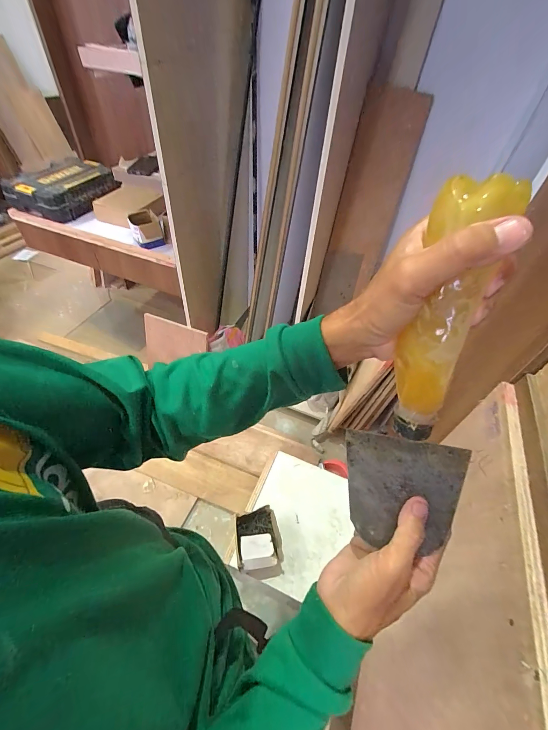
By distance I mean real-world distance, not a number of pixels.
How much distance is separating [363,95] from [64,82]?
3.475 ft

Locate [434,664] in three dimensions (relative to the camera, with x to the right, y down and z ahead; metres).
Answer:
(0.223, 0.415, 0.430)

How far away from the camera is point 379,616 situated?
238 mm

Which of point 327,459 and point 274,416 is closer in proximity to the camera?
point 327,459

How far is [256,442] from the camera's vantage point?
1.465m

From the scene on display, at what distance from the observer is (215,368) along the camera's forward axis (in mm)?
295

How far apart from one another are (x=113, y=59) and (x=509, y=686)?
137.0cm

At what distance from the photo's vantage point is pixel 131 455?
335 mm

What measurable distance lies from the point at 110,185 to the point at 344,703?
192.3 cm

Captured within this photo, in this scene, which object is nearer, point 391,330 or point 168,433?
point 391,330

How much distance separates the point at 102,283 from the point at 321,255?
5.311 feet

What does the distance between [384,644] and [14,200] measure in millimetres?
1943

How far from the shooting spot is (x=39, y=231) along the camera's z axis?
1.386m

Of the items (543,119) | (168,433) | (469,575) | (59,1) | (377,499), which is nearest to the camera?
(377,499)

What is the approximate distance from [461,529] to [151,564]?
438mm

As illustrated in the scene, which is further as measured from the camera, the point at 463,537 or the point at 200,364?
the point at 463,537

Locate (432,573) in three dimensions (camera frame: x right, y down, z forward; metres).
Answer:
(0.132, 0.174, 0.259)

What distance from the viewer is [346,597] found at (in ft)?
0.817

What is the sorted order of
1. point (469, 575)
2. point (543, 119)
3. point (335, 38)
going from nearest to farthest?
point (469, 575) → point (335, 38) → point (543, 119)

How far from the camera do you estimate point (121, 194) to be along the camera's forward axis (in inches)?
52.84

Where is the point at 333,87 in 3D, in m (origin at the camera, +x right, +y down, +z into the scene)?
(0.152, -0.704, 0.789)

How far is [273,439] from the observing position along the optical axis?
4.885 ft

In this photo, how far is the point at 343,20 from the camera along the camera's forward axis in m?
0.719
